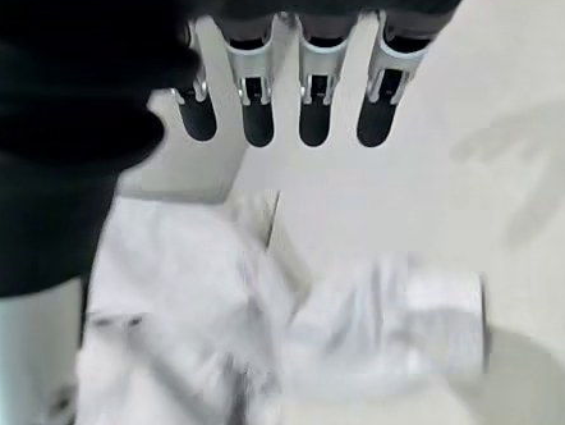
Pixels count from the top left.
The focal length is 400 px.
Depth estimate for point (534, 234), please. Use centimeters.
28.8 cm

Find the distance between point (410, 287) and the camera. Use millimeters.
322 mm

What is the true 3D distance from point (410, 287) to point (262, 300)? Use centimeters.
17.5 cm

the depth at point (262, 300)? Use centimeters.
44.2 cm

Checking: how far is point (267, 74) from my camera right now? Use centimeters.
16.1 cm

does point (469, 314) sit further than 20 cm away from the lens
Yes

